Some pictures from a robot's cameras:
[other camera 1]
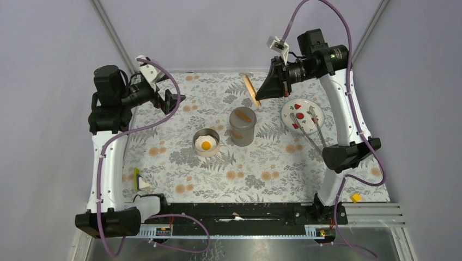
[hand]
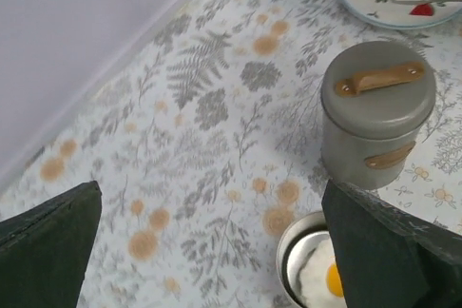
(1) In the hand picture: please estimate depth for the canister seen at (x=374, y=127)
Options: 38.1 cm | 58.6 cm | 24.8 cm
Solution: 38.1 cm
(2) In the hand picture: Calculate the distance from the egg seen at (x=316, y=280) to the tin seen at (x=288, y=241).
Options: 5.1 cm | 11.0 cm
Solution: 5.1 cm
